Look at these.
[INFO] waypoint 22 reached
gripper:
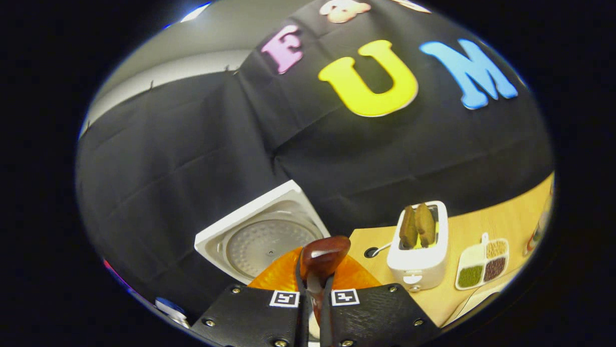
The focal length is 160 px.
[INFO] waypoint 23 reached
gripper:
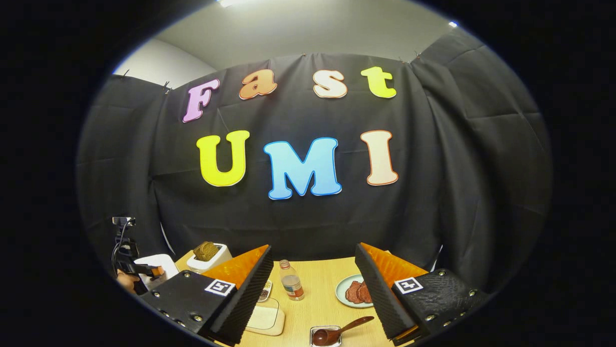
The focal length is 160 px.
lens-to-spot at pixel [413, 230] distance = 69.2 centimeters.
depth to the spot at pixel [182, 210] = 76.3 centimeters.
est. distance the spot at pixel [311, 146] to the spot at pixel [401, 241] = 75.9 centimeters.
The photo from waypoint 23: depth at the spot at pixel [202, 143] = 77.5 centimeters.
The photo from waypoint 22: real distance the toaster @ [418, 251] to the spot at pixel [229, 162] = 95.6 centimeters.
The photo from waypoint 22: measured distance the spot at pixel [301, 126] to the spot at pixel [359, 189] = 39.8 centimeters.
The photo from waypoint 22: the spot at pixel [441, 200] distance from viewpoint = 44.9 centimeters.
